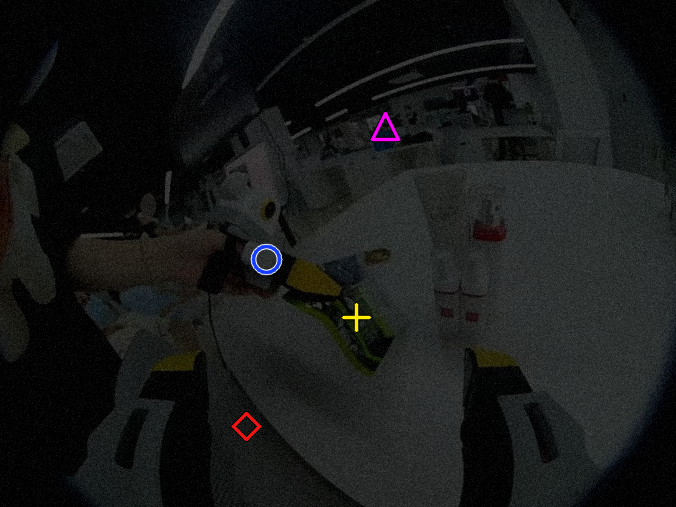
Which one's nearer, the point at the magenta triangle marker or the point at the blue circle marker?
point at the blue circle marker
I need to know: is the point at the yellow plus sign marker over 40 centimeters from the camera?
no
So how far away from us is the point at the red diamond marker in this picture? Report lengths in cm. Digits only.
24.0
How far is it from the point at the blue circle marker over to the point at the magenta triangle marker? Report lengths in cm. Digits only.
580.5
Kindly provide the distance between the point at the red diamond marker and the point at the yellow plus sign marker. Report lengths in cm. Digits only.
24.9
